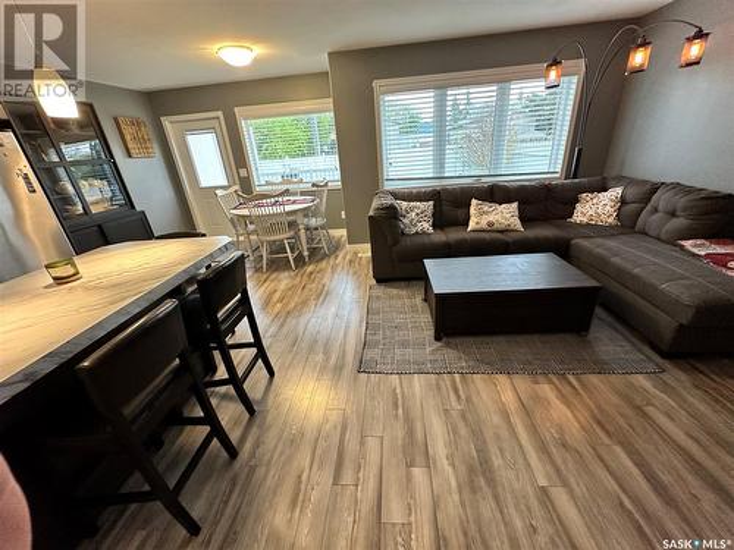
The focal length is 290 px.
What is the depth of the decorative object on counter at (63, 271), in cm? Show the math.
Edges: (49, 276), (78, 267)
Actual size ≈ 15.1 cm
Size in the image = sqrt((78 - 49)^2 + (276 - 267)^2) = 30 px
Distance = focal length * actual size / size in the image = 290 * 15.1 / 30 = 146.0 cm
